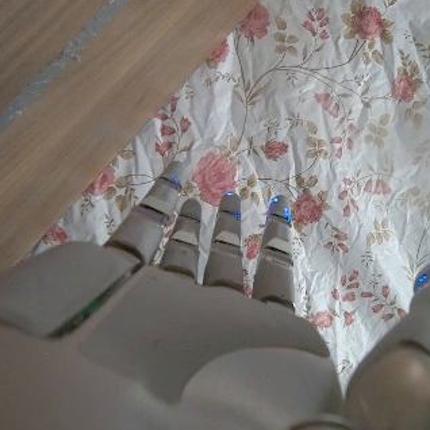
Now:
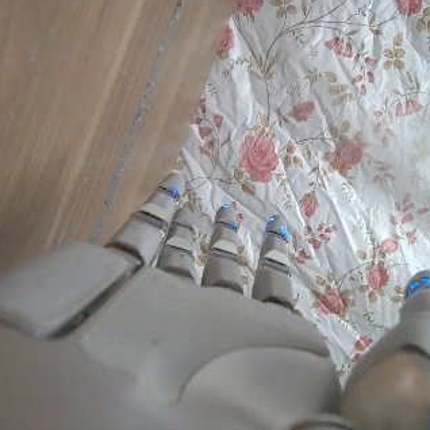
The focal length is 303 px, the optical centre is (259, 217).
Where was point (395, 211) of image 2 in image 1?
[339, 285]
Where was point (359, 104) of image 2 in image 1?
[331, 165]
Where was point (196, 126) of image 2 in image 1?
[160, 121]
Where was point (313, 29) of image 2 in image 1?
[307, 76]
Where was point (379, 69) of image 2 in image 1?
[359, 140]
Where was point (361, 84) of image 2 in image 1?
[339, 147]
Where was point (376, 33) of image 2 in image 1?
[366, 105]
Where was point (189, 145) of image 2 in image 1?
[146, 138]
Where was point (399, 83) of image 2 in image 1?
[375, 160]
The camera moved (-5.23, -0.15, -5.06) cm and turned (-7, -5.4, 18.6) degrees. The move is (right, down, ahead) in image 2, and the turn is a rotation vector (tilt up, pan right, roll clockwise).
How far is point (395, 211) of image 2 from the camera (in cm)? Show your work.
Same point in image 1: (339, 285)
Lens distortion: small, but non-square pixels can throw off triangulation
Estimated depth: about 61.1 cm
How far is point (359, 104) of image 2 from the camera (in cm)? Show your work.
Same point in image 1: (331, 165)
Lens distortion: small, but non-square pixels can throw off triangulation
Estimated depth: about 57.0 cm
